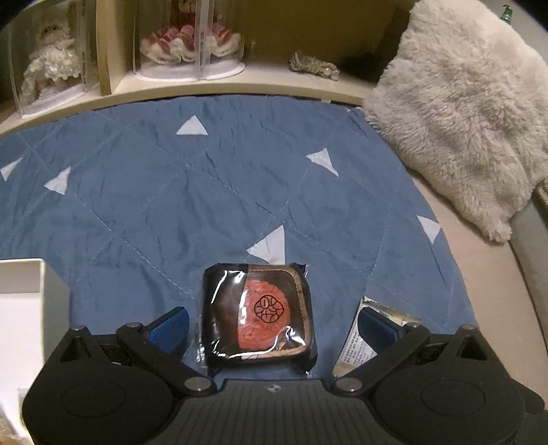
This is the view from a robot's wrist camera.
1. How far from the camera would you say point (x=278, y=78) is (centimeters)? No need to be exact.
36 centimeters.
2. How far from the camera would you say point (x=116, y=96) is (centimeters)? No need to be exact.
26 centimeters.
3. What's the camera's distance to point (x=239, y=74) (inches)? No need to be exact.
14 inches.
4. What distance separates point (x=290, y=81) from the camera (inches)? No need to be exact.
14 inches.
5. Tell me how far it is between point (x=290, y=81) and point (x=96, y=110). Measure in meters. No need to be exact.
0.31 meters.
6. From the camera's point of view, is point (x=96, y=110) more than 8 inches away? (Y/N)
Y.
